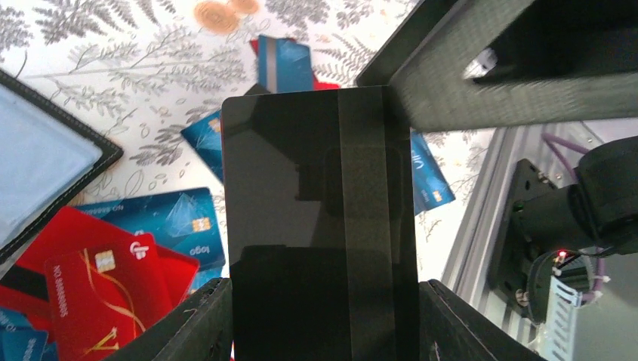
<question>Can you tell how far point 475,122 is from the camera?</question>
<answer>Estimated at 0.076 metres.</answer>
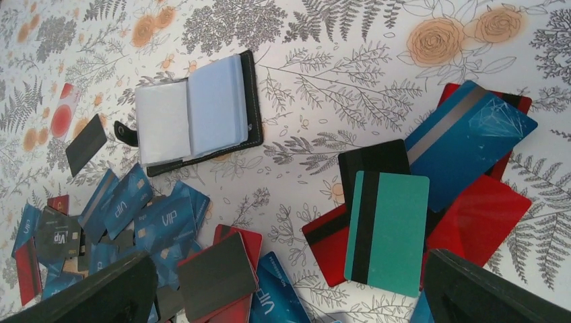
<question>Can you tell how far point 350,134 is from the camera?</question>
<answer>Estimated at 0.243 metres.</answer>
